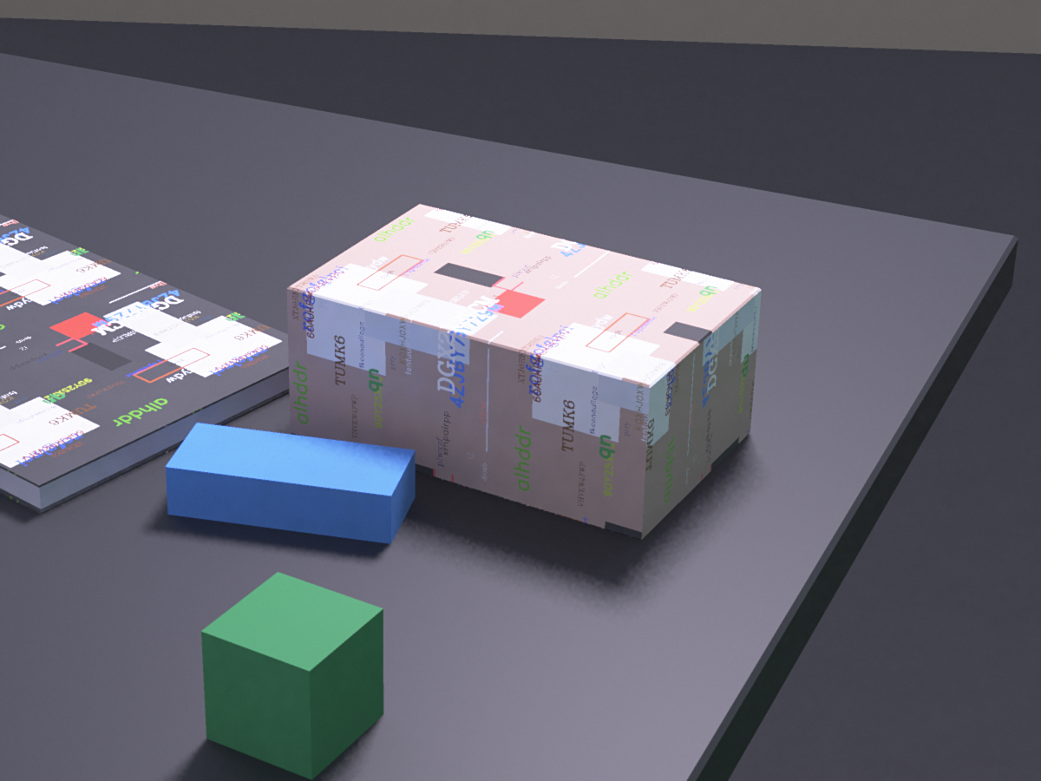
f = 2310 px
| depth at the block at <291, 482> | 86 cm. |
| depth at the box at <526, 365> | 86 cm. |
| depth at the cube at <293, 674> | 72 cm. |
